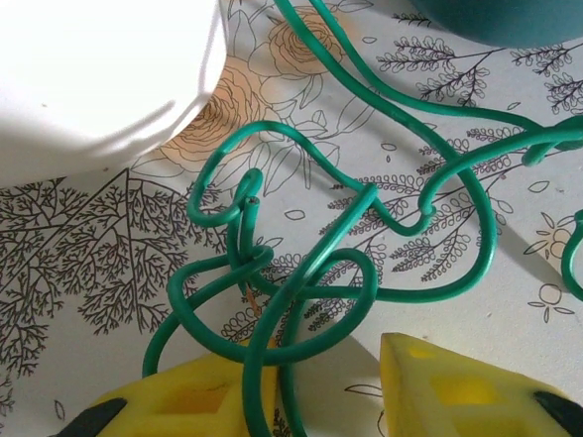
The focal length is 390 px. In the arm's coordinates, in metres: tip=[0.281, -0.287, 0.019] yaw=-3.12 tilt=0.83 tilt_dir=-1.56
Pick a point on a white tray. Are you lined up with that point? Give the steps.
White tray: pixel (89, 54)
Spot straight below the gripper: (327, 355)
Error right in the image ≈ -0.043 m
Error up in the image ≈ 0.050 m
Image right, in the arm's axes = (cos(yaw), sin(yaw)) = (cos(-3.12), sin(-3.12)) = (-1.000, -0.022)
Image up, in the arm's axes = (-sin(yaw), cos(yaw)) = (0.022, -1.000)
Move = error right * image right + error up * image up = -0.043 * (-1.000, -0.022) + 0.050 * (0.022, -1.000) = (0.044, -0.049) m
Goal = tip + move = (0.281, -0.287) + (0.044, -0.049) = (0.325, -0.336) m
Length of the move = sqrt(0.044^2 + (-0.049)^2) = 0.066 m
Lined up (within 0.02 m)? 0.066 >= 0.02, so no
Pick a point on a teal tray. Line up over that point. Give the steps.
Teal tray: pixel (516, 5)
Spot straight below the gripper: (327, 355)
Error right in the image ≈ 0.050 m
Error up in the image ≈ 0.085 m
Image right, in the arm's axes = (cos(yaw), sin(yaw)) = (cos(-3.12), sin(-3.12)) = (-1.000, -0.022)
Image up, in the arm's axes = (-sin(yaw), cos(yaw)) = (0.022, -1.000)
Move = error right * image right + error up * image up = 0.050 * (-1.000, -0.022) + 0.085 * (0.022, -1.000) = (-0.048, -0.086) m
Goal = tip + move = (0.281, -0.287) + (-0.048, -0.086) = (0.233, -0.373) m
Length of the move = sqrt((-0.048)^2 + (-0.086)^2) = 0.098 m
Lined up before moving (within 0.02 m)? 0.098 >= 0.02, so no
